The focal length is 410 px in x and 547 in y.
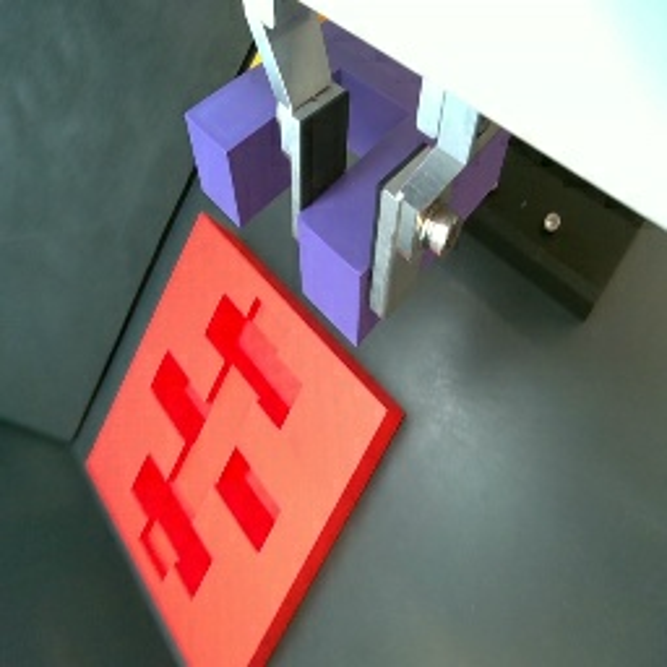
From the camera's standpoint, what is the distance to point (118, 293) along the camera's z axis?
1.570ft

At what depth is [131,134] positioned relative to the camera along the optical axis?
0.442 metres

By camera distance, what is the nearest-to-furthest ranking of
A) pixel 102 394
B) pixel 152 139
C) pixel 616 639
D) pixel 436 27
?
pixel 436 27, pixel 616 639, pixel 152 139, pixel 102 394

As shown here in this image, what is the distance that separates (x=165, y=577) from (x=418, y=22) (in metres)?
0.382

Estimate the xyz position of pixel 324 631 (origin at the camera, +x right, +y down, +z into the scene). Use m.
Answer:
(-0.001, 0.188, 0.343)

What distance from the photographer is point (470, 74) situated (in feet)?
0.235

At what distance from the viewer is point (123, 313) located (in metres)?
0.486

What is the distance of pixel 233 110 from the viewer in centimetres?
18.6

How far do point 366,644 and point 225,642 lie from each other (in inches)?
4.44

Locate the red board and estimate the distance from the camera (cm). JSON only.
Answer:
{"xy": [235, 431], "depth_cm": 35.3}

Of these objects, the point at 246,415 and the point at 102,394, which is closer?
the point at 246,415

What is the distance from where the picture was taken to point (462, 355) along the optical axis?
321mm

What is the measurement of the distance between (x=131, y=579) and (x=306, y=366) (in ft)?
0.946

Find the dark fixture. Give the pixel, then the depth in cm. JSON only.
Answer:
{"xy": [551, 222], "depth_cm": 29.4}

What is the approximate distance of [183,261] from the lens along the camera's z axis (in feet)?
1.278

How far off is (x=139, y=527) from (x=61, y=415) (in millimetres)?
203

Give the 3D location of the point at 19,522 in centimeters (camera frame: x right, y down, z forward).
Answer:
(-32.1, 14.6, 42.3)

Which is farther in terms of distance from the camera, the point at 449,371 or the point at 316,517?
the point at 449,371

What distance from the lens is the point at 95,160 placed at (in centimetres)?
43.9
